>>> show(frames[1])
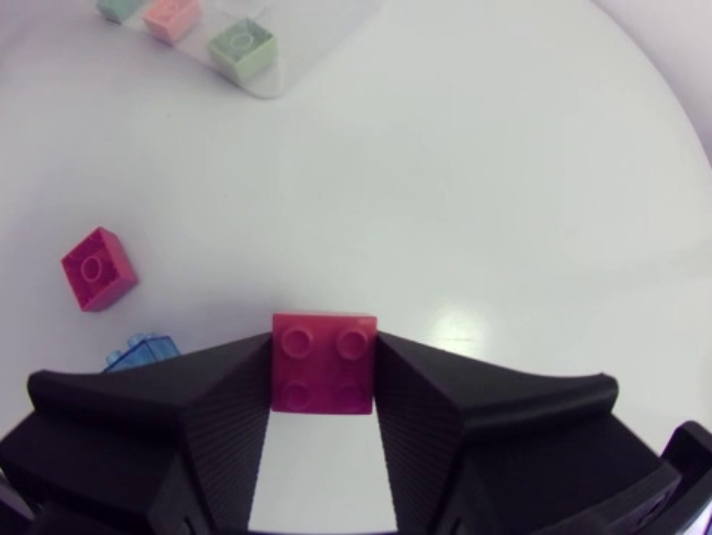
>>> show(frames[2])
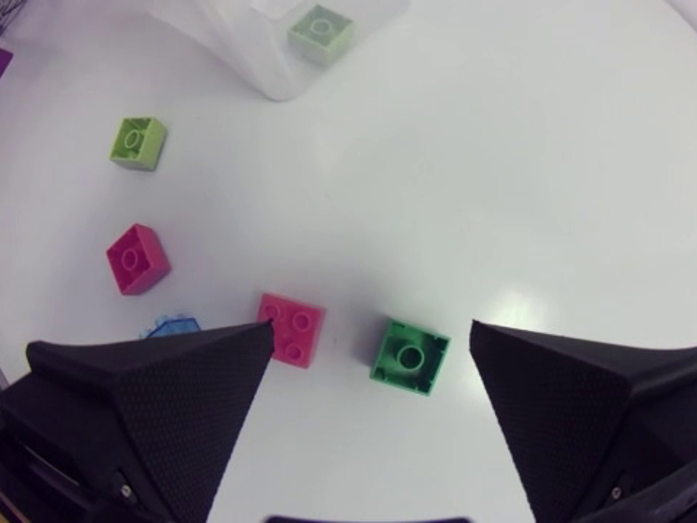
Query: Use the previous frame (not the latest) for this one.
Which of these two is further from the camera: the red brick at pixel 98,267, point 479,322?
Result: Point 479,322.
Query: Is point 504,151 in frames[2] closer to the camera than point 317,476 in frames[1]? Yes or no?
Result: No.
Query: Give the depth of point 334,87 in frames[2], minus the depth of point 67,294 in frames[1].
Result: 4.8 centimetres.
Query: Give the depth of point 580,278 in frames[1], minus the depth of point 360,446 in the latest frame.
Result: 3.1 centimetres.
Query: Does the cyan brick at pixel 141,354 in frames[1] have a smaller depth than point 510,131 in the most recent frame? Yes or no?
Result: Yes.
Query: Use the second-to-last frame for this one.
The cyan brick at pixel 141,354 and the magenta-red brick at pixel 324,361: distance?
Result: About 8.8 centimetres.
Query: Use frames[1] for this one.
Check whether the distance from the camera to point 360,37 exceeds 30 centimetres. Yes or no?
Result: No.
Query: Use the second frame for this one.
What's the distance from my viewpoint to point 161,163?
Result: About 19.4 centimetres.
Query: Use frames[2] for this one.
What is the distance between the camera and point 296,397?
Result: About 17.6 centimetres.
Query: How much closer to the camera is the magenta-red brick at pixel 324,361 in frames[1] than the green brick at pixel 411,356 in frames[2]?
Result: 6.3 centimetres.
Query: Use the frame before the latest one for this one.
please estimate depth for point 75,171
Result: About 15.2 centimetres.
